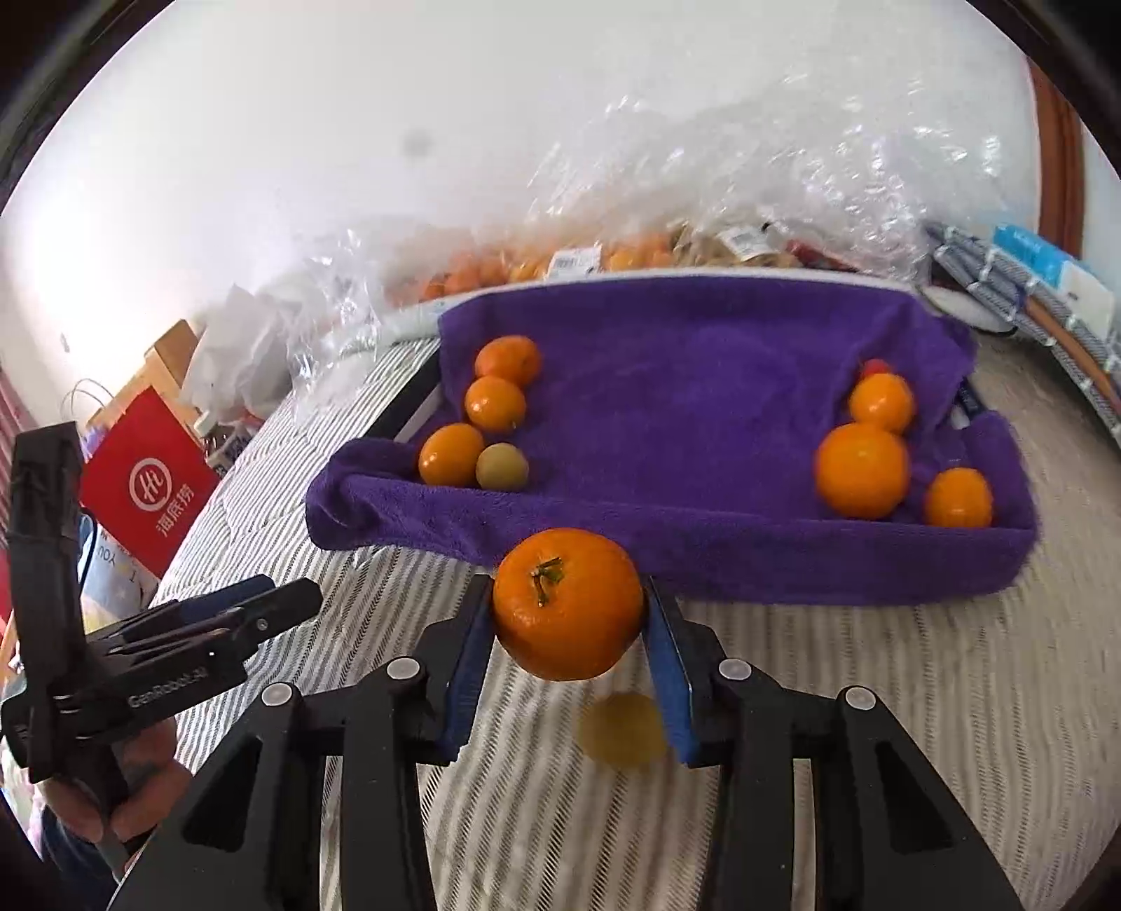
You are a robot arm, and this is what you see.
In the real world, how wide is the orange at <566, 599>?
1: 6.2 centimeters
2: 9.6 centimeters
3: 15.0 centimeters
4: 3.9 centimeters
4: 3.9 centimeters
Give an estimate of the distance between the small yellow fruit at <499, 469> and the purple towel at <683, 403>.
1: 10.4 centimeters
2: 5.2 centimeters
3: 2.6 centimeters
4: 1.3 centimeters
1: 10.4 centimeters
